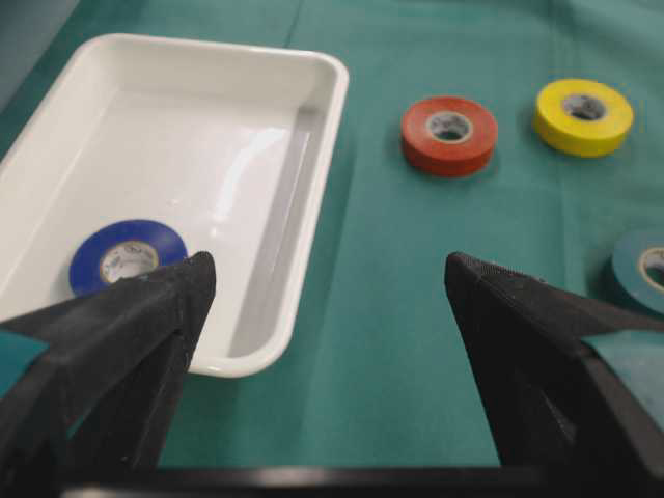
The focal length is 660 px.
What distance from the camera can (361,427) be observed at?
379 mm

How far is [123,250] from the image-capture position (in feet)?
1.43

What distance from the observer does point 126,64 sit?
0.56m

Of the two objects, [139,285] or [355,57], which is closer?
[139,285]

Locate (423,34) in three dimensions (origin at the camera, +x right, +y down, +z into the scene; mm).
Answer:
(96, -197, 618)

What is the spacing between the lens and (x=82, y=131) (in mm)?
529

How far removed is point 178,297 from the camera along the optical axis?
0.14m

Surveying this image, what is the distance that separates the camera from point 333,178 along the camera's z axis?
0.50 metres

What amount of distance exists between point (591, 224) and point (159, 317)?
413mm

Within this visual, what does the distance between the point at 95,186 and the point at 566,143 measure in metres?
0.36

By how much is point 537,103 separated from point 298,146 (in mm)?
196

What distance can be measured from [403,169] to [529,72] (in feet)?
0.56

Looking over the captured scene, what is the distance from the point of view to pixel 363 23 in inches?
24.78

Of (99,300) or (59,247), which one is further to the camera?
(59,247)

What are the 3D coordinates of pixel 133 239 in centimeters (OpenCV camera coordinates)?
(-12.5, -0.4, 43.8)

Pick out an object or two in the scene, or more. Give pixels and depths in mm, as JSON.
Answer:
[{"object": "blue roll", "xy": [126, 257], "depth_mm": 433}, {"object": "case", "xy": [311, 206], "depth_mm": 434}]

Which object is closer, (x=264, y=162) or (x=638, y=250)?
(x=638, y=250)

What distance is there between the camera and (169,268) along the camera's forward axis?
0.484ft
